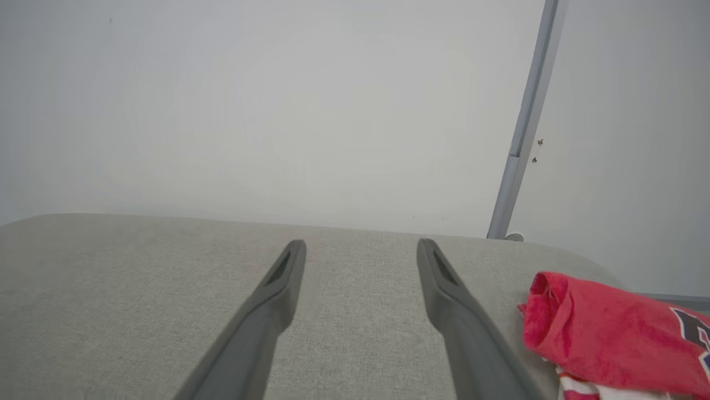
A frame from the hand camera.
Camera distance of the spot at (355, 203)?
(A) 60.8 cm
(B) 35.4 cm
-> A
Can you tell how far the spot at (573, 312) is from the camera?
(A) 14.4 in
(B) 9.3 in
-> B
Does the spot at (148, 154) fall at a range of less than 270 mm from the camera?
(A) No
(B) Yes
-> A
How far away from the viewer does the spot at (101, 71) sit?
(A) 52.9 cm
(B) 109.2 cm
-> A
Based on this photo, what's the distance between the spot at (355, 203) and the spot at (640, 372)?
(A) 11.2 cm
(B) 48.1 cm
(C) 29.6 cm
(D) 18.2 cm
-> B
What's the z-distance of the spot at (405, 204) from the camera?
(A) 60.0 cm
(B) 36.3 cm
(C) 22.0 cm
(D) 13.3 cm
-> A
